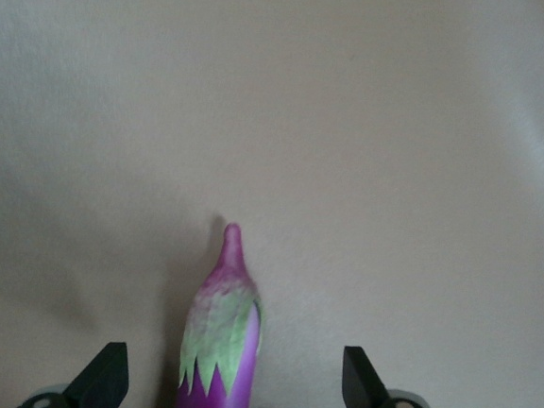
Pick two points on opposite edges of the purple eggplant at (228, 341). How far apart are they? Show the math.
Actual size ≈ 3.4 cm
Opposite edges: (184, 334), (258, 346)
Size in the image = √((258 − 184)² + (346 − 334)²) = 75 px
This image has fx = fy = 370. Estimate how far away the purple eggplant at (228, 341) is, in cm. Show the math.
Depth = focal length × actual size / size in the image = 370 × 3.4 / 75 = 16.8 cm
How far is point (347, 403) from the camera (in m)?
0.144
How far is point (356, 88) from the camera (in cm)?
21.1
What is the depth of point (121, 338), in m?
0.182
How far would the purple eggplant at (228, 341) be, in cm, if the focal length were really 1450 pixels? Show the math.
Depth = focal length × actual size / size in the image = 1450 × 3.4 / 75 = 65.7 cm
